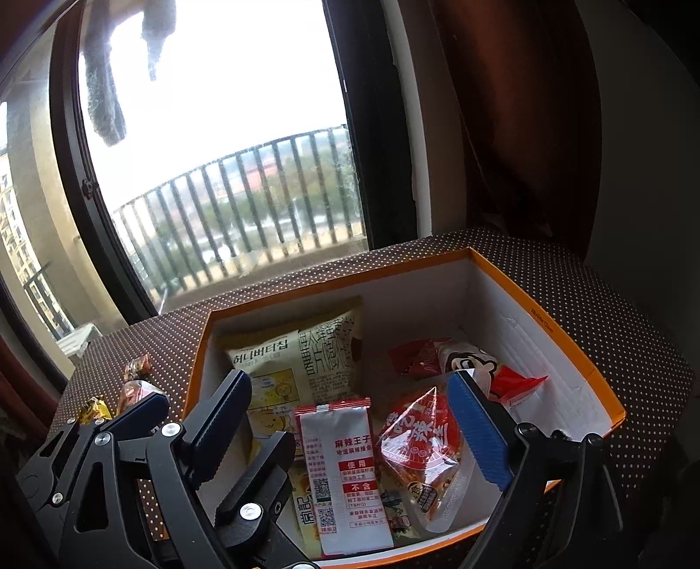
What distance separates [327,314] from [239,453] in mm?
152

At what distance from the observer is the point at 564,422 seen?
0.140m

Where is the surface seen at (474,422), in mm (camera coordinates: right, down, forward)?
(45, 44, 82)

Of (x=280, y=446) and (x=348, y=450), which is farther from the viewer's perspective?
(x=348, y=450)

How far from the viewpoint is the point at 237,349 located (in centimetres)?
23.1

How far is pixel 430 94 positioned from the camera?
15.22 inches

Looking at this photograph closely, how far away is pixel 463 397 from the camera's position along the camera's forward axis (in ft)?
0.305

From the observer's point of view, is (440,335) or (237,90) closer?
(440,335)

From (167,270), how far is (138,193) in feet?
0.764

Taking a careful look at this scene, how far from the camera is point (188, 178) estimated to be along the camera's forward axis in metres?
0.514

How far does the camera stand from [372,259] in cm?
48.7

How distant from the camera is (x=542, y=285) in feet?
1.153

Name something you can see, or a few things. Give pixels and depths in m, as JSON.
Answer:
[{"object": "yellow chip bag", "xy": [289, 363], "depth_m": 0.204}, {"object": "grey-and-red packet", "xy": [345, 468], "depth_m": 0.154}, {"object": "orange box", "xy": [565, 345], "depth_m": 0.146}, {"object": "red candy bag", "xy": [467, 363], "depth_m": 0.186}]

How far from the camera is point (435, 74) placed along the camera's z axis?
359mm

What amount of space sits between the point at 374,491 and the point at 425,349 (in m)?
0.138

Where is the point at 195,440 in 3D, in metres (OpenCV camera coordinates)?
(-0.046, 0.043, 0.064)

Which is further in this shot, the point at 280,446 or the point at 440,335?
the point at 440,335

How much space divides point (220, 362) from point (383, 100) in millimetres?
558
